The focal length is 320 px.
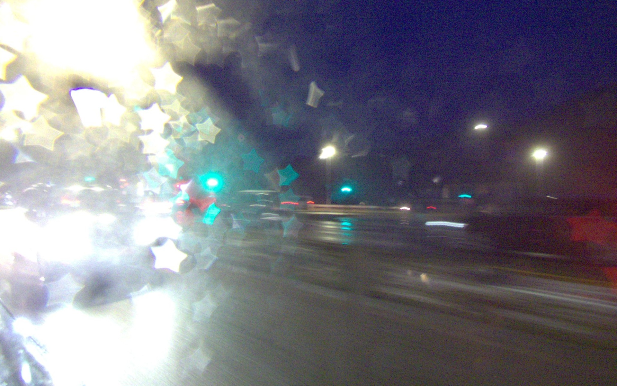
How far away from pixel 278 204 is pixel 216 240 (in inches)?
159

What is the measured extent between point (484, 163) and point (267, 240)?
1123 inches

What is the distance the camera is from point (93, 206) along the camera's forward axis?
8294mm

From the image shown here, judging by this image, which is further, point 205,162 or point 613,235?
point 205,162

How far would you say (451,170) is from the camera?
102ft

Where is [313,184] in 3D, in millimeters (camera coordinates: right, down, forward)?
(533, -388, 17282)

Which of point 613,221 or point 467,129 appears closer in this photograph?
point 613,221

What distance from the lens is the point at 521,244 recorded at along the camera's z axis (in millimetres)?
7076

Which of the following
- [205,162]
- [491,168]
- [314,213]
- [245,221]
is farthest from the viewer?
[491,168]

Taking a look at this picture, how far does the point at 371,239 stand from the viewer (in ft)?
34.9

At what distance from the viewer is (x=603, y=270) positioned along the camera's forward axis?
607 cm

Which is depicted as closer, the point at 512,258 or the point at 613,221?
the point at 613,221

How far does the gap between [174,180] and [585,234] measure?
11.6 meters

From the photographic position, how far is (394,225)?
54.2ft

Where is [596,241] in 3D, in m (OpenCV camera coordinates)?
(5.70, 0.93, 6.23)

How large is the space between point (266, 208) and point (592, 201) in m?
10.1

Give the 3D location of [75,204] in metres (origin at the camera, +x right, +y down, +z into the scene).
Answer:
(-5.62, 0.31, 7.90)

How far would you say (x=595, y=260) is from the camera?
641 centimetres

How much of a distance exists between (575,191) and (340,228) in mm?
9067

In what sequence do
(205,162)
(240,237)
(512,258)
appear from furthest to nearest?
(205,162), (240,237), (512,258)

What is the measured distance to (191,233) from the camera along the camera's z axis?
12083 mm

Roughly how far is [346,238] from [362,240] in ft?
2.13

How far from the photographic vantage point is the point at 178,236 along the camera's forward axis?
35.0 ft
